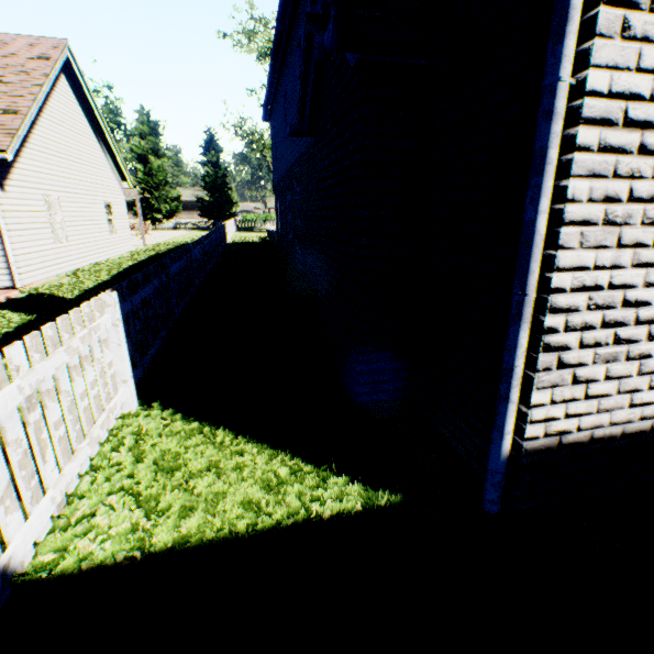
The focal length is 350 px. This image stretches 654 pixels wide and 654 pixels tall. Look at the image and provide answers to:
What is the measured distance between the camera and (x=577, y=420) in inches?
86.9

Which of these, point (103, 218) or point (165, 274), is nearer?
point (165, 274)

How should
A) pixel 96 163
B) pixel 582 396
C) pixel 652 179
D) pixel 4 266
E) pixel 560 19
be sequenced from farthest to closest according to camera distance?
1. pixel 96 163
2. pixel 4 266
3. pixel 582 396
4. pixel 652 179
5. pixel 560 19

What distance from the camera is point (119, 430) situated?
3615 mm

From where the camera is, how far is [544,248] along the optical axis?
74.0 inches

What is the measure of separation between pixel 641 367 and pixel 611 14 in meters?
1.93

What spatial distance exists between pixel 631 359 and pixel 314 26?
4365 mm

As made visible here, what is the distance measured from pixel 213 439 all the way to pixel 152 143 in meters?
47.6

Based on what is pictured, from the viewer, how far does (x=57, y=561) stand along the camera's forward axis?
2.35 m

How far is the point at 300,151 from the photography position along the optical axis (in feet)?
32.0

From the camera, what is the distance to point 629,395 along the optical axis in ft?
7.35

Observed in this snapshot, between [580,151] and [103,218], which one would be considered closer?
[580,151]

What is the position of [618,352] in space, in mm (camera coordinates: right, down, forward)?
(1784, 153, 2108)

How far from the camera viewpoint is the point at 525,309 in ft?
6.32

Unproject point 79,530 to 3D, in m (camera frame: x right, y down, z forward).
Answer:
(-1.77, 1.46, 2.61)

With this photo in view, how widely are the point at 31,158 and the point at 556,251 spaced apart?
14337 mm

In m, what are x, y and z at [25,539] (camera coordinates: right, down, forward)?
(-1.73, 1.22, 2.09)

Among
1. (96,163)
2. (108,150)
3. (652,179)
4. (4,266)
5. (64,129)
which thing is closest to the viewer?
(652,179)

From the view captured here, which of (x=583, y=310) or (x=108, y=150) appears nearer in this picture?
(x=583, y=310)

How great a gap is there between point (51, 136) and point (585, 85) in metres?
15.7

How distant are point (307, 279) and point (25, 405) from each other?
842 centimetres

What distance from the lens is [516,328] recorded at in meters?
1.97

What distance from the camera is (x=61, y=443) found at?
259cm
